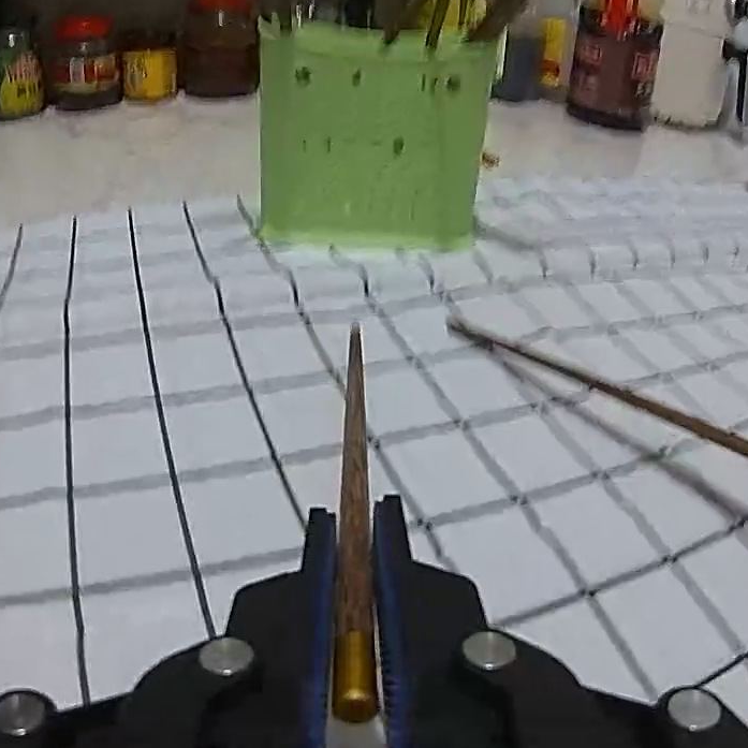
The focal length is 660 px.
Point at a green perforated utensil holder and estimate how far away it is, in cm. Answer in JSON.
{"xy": [369, 131], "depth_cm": 36.3}
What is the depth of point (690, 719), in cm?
6.2
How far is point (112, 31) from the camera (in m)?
0.68
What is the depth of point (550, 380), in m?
0.30
